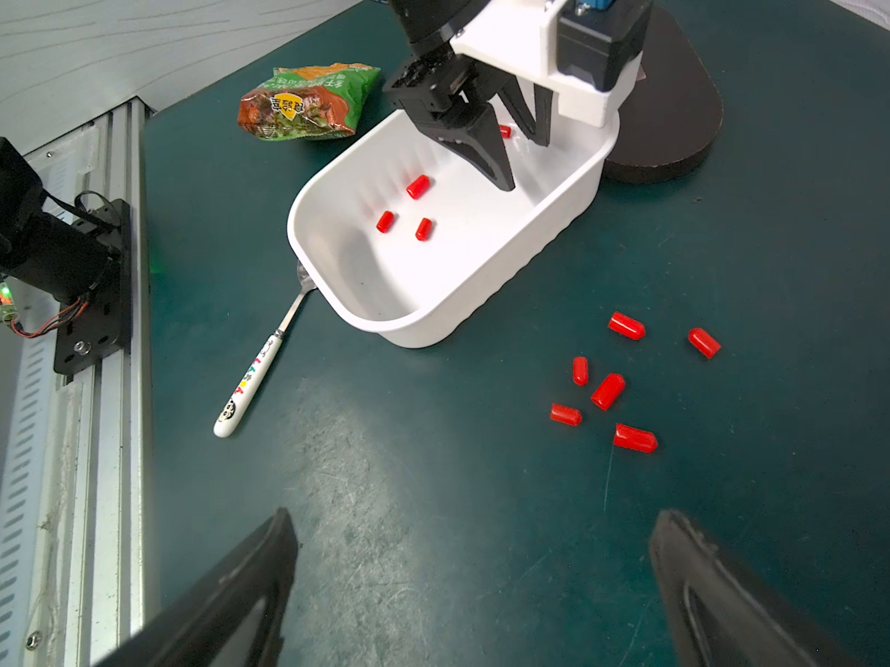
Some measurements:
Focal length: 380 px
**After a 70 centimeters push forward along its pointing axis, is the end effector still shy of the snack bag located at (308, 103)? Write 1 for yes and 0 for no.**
0

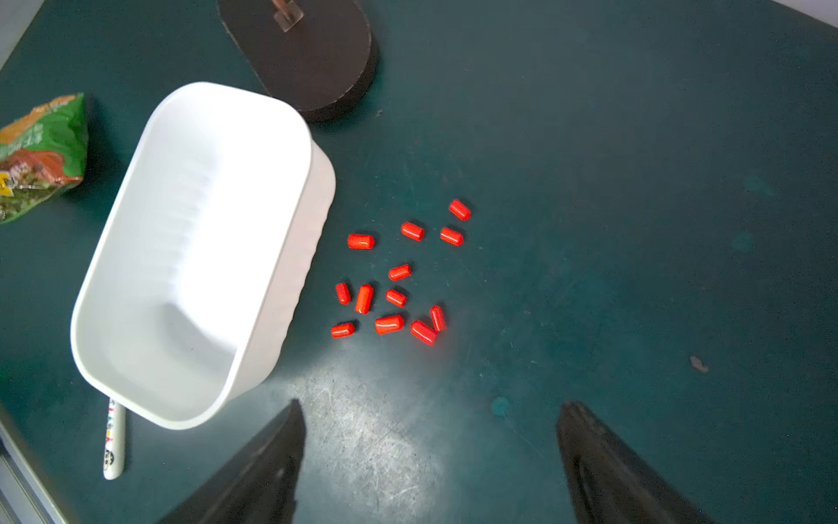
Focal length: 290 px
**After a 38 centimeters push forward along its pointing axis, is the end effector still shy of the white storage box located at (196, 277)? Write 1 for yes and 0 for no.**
0

